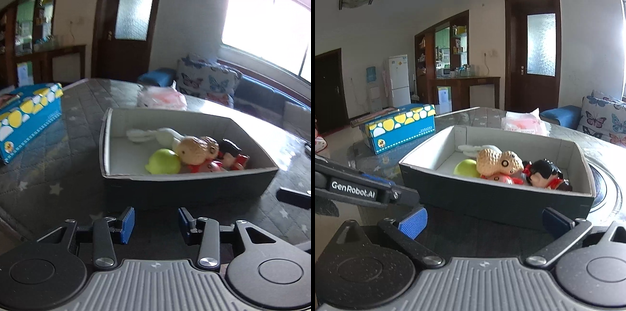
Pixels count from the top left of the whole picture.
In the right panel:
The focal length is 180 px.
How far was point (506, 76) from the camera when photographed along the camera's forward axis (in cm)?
242.9

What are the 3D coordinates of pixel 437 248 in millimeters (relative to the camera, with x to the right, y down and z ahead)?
(-45, 119, 206)

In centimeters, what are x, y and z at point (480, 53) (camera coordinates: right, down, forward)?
(14.0, -171.0, 260.7)

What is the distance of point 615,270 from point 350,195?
14.3 cm

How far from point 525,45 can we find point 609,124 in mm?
1780

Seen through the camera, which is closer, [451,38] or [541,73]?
[541,73]

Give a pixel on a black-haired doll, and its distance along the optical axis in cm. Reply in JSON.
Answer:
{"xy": [544, 171], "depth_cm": 25.1}

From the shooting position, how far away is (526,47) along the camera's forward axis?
2240mm

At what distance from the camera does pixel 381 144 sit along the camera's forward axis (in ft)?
1.532

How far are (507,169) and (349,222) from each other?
0.214m

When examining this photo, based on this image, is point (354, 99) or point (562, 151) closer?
point (562, 151)

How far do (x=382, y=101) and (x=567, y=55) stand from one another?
4133 millimetres

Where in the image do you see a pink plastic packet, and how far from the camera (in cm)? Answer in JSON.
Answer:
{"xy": [523, 123], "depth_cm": 47.0}

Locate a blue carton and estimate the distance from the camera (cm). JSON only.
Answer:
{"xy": [402, 129], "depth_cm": 50.0}

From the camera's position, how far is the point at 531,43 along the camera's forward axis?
7.158ft

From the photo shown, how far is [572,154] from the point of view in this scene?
0.327 metres

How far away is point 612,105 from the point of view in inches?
46.17

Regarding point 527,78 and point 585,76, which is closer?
point 585,76

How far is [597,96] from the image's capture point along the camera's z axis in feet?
4.522

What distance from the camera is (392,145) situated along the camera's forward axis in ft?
1.622
